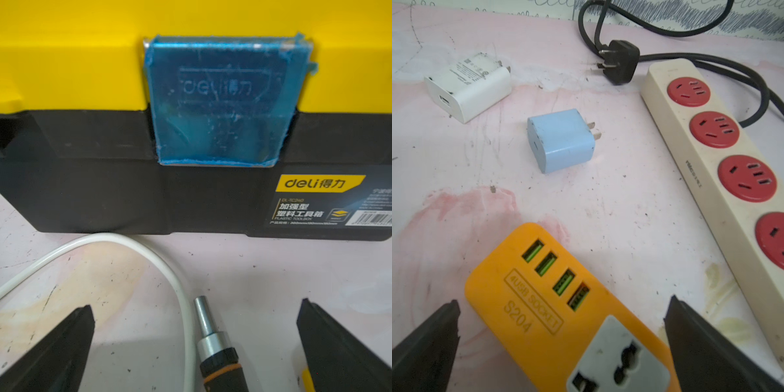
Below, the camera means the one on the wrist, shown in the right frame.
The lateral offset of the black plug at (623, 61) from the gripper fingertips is 6 cm to the right.
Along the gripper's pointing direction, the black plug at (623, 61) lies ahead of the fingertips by 19 cm.
